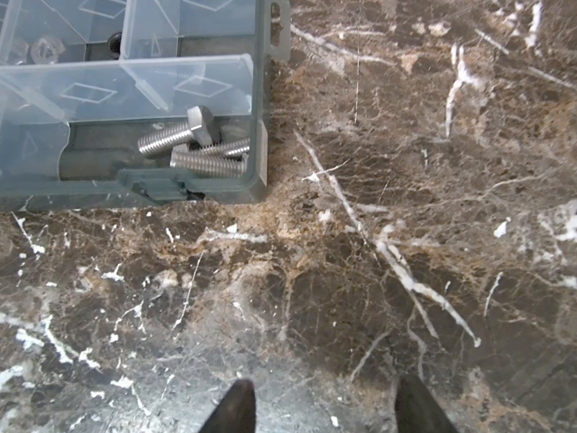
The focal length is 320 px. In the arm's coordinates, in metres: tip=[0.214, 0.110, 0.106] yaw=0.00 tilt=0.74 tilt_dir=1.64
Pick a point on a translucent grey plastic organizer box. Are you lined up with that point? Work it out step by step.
Translucent grey plastic organizer box: at (55, 43)
Going straight down, the gripper lands at: (334, 350)
Gap right in the image ≈ -0.182 m
Gap up in the image ≈ 0.184 m
Image right, in the arm's axes = (cos(yaw), sin(yaw)) = (cos(0.00), sin(0.00)) = (1.000, 0.000)
Image up, in the arm's axes = (-sin(yaw), cos(yaw)) = (0.000, 1.000)
Move = gap right * image right + gap up * image up = -0.182 * (1.000, 0.000) + 0.184 * (0.000, 1.000) = (-0.182, 0.184) m
New position = tip + move = (0.214, 0.110) + (-0.182, 0.184) = (0.032, 0.294) m
Length of the move = sqrt((-0.182)^2 + 0.184^2) = 0.259 m
Lined up (within 0.02 m)? 0.259 >= 0.02, so no
